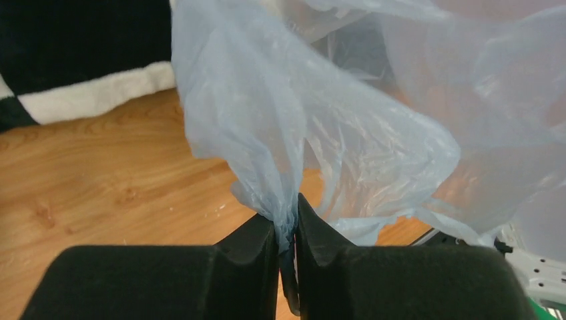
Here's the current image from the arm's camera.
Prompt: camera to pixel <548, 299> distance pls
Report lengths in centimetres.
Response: 39.2 cm

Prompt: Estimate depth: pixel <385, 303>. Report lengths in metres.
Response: 0.031 m

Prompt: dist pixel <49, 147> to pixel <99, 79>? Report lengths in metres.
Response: 0.135 m

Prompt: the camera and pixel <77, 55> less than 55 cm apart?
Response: yes

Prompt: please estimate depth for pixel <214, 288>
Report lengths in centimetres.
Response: 3.8 cm

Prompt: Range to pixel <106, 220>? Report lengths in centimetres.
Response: 36.0 cm

